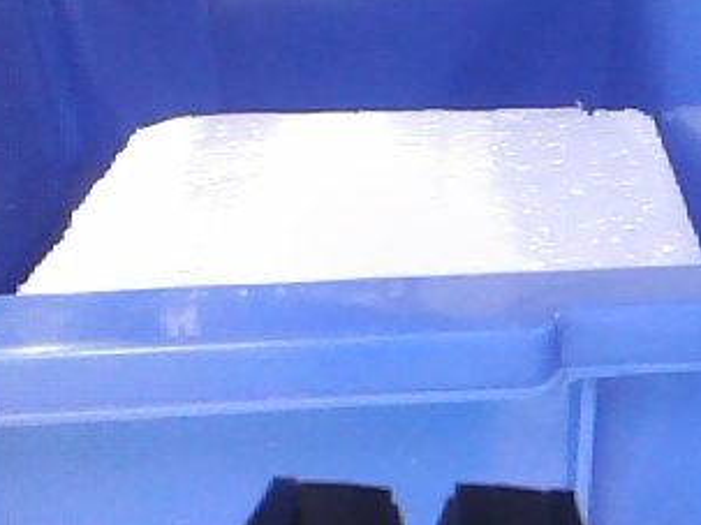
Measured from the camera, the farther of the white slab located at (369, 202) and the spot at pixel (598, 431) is the white slab located at (369, 202).
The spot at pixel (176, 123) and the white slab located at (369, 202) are 0.151 metres apart.
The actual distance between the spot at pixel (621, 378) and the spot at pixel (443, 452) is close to 0.039 metres.
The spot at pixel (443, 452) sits 0.231 metres from the camera.
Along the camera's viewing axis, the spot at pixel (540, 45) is 0.647 metres out.
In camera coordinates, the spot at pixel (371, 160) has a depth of 0.501 metres.
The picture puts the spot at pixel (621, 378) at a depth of 0.223 metres.
